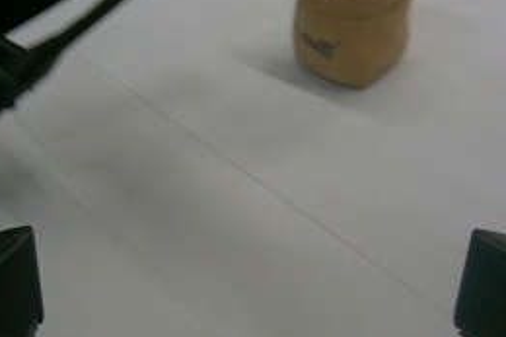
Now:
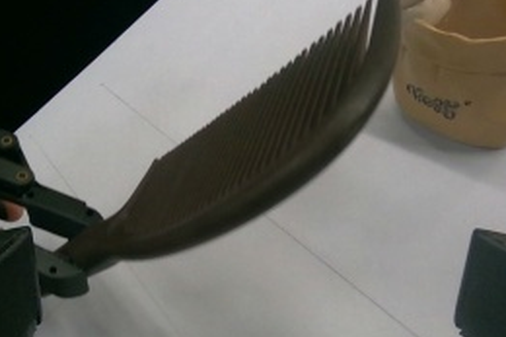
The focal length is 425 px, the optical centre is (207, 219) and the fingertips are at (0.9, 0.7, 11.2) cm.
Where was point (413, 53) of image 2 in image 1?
[305, 4]
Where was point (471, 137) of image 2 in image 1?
[342, 75]
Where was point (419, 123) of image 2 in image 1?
[309, 69]
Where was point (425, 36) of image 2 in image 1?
out of view
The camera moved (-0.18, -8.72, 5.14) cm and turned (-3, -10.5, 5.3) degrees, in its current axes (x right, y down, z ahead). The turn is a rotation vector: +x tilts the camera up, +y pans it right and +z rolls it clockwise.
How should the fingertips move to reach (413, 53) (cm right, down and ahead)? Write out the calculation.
Match in image 1: (305, 4)
Lens distortion: small
Without the rotation = (305, 4) rotated by (3, 10.5, -5.3) degrees = (372, -51)
Disparity in y = -51 - 53 = -104 px
Pixels from centre = -51 - 219 = -270 px
Depth = (focal length · move down - pixels from centre · move ahead) / disparity = (425 · (-8.72) - (-270) · 5.14) / (-104) = (-3706 - (-1387.8)) / (-104) = -2318.2 / (-104) = 22.3 cm
Right of the camera = (x - centre x) · depth / focal length = (413 - 207) · 22.3 / 425 = 10.8 cm
Down from the camera = (y - centre y) · depth / focal length = (53 - 219) · 22.3 / 425 = -8.7 cm
Offset = (right, down, depth) - fingertips = (10.8, -8.7, 22.3) - (0.9, 0.7, 11.2) = (9.9, -9.4, 11.1) cm
If I closed now, would that point be between the fingertips? no
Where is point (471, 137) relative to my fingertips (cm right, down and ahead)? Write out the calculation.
Match in image 1: (342, 75)
Lens distortion: small
Without the rotation = (342, 75) rotated by (3, 10.5, -5.3) degrees = (421, 20)
Disparity in y = 20 - 137 = -117 px
Pixels from centre = 20 - 219 = -199 px
Depth = (focal length · move down - pixels from centre · move ahead) / disparity = (425 · (-8.72) - (-199) · 5.14) / (-117) = (-3706 - (-1022.86)) / (-117) = -2683.14 / (-117) = 22.9 cm
Right of the camera ≈ 14.4 cm
Down from the camera ≈ -4.5 cm
Offset = (right, down, depth) - fingertips = (14.4, -4.5, 22.9) - (0.9, 0.7, 11.2) = (13.5, -5.2, 11.7) cm
If I closed now, would that point be between the fingertips? no
